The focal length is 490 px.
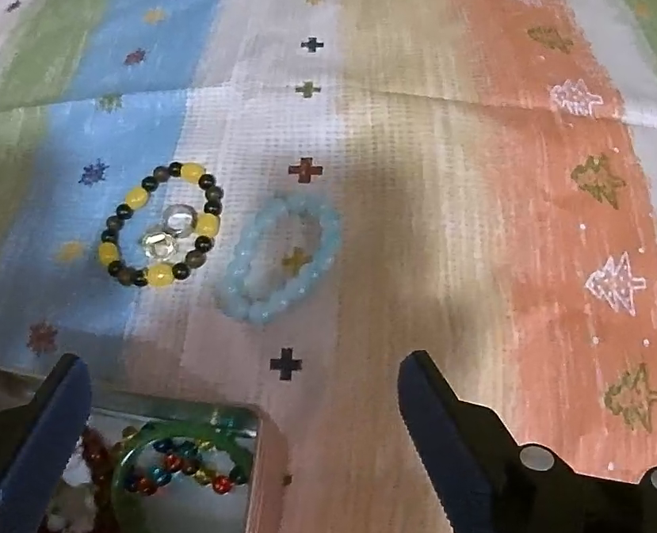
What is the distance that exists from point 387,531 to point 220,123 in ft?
0.837

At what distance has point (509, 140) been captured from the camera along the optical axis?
28.5cm

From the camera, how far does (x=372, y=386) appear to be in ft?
0.748

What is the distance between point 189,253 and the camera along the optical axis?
0.257 m

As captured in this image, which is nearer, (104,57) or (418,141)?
(418,141)

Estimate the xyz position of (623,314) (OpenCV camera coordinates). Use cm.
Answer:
(16.8, 2.8, 23.9)

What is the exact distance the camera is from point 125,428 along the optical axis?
0.719ft

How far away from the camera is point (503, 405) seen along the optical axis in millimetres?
222

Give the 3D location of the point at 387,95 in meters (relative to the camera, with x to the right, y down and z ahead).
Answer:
(0.041, -0.110, 0.302)

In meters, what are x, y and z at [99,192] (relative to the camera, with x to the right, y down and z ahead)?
(-0.145, -0.047, 0.283)

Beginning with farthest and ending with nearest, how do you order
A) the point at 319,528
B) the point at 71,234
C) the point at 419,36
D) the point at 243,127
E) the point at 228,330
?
1. the point at 419,36
2. the point at 243,127
3. the point at 71,234
4. the point at 228,330
5. the point at 319,528

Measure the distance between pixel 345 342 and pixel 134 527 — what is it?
13.8 cm

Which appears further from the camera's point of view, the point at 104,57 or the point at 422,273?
the point at 104,57

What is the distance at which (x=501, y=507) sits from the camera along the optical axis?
0.238 feet

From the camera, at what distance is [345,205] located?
27.1 centimetres

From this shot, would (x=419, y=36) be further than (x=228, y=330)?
Yes

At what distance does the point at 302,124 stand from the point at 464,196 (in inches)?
4.26

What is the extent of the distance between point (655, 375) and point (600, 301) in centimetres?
5.5

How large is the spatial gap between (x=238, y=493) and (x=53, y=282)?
0.164m

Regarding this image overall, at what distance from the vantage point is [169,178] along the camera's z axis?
28.4 centimetres

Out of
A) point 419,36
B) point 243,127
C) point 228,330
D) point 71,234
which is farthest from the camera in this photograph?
point 419,36

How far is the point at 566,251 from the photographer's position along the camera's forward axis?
0.841 ft

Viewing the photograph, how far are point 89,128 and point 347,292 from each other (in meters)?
0.216
